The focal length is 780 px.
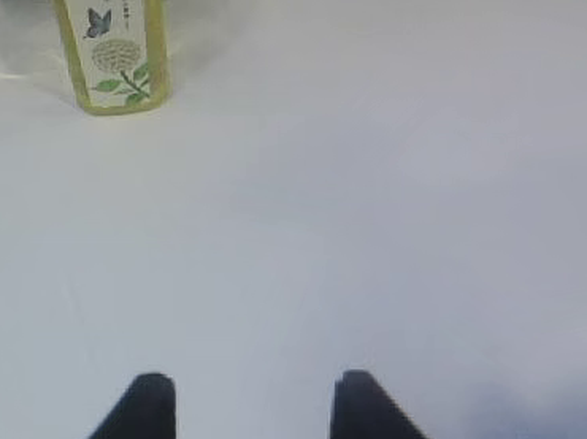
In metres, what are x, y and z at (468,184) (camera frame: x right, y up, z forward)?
(0.102, 0.020, 0.466)

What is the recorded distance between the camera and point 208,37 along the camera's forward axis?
0.541m

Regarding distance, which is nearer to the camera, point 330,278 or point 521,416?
point 521,416

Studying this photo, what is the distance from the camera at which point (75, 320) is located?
39.8 cm

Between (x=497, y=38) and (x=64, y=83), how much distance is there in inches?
11.62

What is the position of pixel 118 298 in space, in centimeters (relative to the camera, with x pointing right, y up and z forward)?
(-9.3, -4.2, 40.7)

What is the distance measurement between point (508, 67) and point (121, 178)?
266mm

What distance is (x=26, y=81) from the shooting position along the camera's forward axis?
50.7cm

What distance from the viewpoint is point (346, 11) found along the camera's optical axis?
22.18 inches

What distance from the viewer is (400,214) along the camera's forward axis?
45.0 centimetres

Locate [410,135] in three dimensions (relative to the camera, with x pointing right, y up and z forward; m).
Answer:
(0.072, 0.052, 0.488)

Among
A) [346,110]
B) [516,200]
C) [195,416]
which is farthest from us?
[346,110]

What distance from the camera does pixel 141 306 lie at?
0.405m

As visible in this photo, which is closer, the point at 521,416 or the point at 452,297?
the point at 521,416

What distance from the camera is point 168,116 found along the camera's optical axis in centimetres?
49.2

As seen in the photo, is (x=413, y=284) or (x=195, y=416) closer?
(x=195, y=416)

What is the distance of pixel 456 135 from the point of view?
1.607 feet

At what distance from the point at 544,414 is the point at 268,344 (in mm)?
134

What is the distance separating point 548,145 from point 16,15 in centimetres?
37.0

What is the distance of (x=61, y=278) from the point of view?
0.414m

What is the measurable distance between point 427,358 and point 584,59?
0.260 m

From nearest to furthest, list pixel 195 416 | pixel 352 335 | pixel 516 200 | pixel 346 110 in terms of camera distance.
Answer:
pixel 195 416 < pixel 352 335 < pixel 516 200 < pixel 346 110

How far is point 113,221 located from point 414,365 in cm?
18.3
